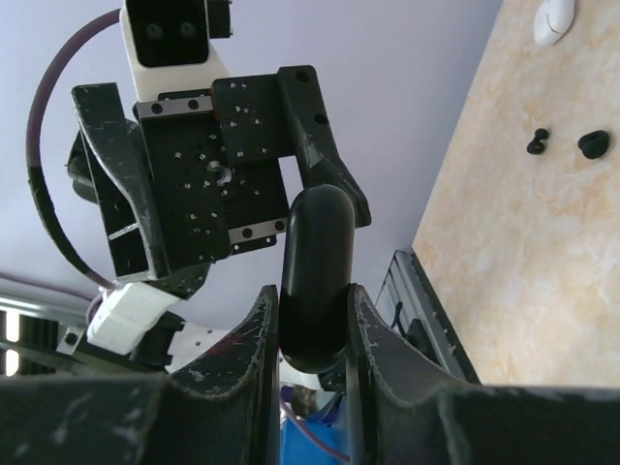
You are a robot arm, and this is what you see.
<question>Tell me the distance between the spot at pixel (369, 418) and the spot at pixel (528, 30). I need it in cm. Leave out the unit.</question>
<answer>56.3</answer>
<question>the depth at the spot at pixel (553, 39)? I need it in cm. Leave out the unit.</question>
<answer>42.2</answer>
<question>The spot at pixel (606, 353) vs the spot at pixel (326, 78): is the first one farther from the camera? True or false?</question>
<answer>False.</answer>
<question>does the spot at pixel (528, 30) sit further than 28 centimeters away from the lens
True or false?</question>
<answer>True.</answer>
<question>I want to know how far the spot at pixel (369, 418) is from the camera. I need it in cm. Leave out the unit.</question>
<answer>8.4</answer>
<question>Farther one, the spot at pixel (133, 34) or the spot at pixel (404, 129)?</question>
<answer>spot at pixel (404, 129)</answer>
